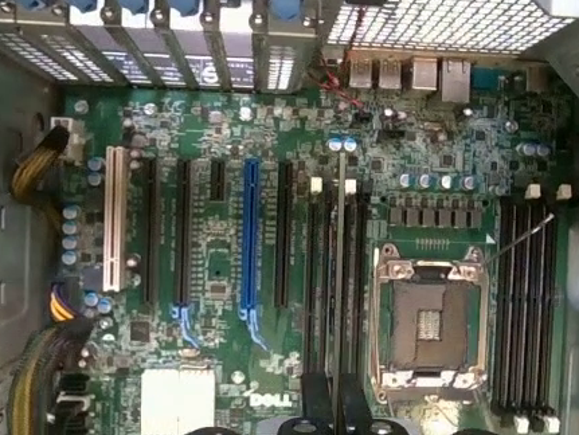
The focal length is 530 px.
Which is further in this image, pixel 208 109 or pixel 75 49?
pixel 208 109

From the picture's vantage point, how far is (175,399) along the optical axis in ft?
1.057

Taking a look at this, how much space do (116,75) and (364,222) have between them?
0.171 m

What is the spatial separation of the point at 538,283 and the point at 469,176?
85 millimetres

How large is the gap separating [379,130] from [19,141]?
0.682 feet

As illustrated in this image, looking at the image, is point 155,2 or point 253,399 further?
point 253,399

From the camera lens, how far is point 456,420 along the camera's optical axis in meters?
0.338

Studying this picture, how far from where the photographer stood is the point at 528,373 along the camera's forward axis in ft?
1.113

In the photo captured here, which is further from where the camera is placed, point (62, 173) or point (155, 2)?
point (62, 173)

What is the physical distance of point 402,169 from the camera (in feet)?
1.107

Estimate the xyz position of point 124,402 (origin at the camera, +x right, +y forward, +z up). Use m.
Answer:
(-0.104, 0.328, -0.116)

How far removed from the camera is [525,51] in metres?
0.297

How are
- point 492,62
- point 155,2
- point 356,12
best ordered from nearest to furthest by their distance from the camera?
point 155,2
point 356,12
point 492,62

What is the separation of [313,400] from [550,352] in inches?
10.66

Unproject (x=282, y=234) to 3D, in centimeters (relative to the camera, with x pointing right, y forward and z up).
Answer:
(-0.4, 32.7, -1.1)

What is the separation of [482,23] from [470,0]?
2.8 centimetres

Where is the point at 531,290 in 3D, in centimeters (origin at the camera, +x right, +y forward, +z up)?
(15.6, 33.8, -4.7)

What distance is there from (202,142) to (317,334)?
5.54 inches

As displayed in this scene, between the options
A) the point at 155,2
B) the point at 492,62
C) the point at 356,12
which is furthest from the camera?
the point at 492,62

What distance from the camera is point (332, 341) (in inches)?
13.10

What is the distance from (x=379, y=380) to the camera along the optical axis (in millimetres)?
334

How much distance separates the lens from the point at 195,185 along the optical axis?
0.330 m

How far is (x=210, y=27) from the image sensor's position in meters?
0.223
